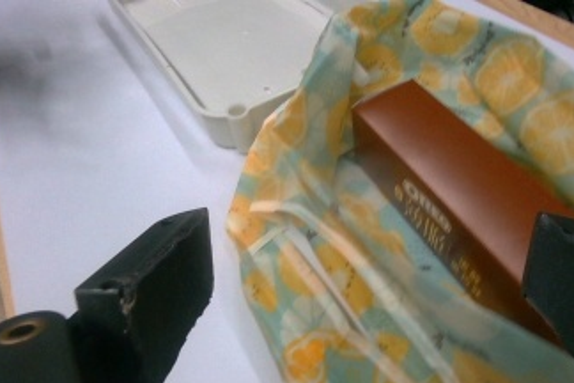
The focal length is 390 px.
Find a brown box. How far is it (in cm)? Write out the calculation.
Position in the image: (468, 199)
Endpoints: (433, 248), (511, 161)
Span in pixels = √((511 − 433)² + (248 − 161)²) = 117 px
Real span ≈ 6.6 cm
Distance from the camera = focal length × real span / span in pixels = 390 × 6.6 / 117 = 22.0 cm
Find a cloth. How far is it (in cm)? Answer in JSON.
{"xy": [395, 355], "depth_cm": 18.7}
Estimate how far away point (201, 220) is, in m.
0.09
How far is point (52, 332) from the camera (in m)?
0.06
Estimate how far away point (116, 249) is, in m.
0.25
